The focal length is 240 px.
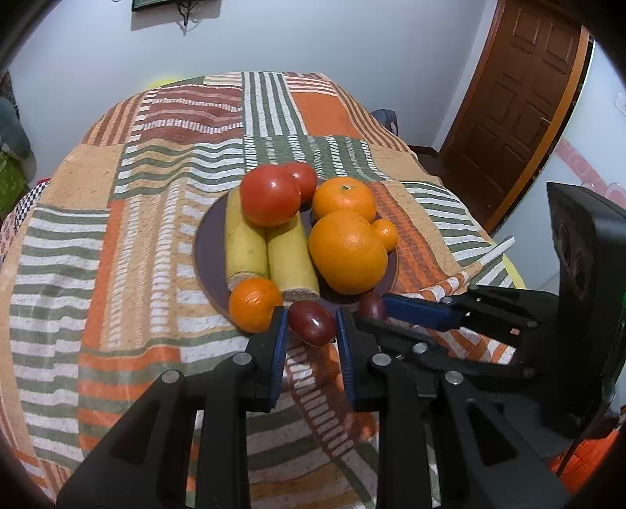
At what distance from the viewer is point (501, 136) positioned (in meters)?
1.259

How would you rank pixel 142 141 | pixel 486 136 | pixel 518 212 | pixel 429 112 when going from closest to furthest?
pixel 142 141 < pixel 518 212 < pixel 486 136 < pixel 429 112

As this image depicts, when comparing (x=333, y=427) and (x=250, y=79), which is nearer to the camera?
(x=333, y=427)

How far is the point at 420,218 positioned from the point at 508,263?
0.220m

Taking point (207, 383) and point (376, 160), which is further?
point (376, 160)

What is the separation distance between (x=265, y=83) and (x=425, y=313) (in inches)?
21.18

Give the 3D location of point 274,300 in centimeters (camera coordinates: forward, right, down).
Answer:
(15.2, -2.6, 3.0)

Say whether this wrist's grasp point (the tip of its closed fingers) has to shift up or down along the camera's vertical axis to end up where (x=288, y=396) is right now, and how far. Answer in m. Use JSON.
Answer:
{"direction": "down", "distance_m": 0.065}

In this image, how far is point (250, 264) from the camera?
172mm

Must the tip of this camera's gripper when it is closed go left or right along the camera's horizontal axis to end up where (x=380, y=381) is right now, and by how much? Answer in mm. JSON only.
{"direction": "right", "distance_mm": 22}

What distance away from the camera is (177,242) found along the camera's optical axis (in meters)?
0.195

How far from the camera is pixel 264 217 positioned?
17.9 cm

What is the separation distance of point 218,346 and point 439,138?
2.348 m

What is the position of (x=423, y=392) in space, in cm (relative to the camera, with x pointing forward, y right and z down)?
(6.1, 3.5, 4.4)

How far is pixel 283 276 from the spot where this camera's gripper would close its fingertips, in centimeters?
5.3

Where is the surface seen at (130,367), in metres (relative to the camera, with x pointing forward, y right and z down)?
(0.132, -0.145, 0.090)

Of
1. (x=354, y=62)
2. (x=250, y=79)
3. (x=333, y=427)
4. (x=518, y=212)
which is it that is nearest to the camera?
(x=333, y=427)

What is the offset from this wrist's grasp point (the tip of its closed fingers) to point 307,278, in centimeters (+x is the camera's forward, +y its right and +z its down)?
(4.7, -0.5, -1.6)

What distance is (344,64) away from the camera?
3.456ft

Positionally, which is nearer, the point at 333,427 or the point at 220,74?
the point at 333,427

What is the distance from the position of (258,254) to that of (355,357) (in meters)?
0.122

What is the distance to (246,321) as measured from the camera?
14.5 centimetres

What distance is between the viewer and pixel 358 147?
1.286 feet

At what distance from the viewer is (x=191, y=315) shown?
16.9cm

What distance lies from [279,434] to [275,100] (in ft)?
1.682

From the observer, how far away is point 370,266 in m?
0.174

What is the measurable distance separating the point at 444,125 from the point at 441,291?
2.197 metres
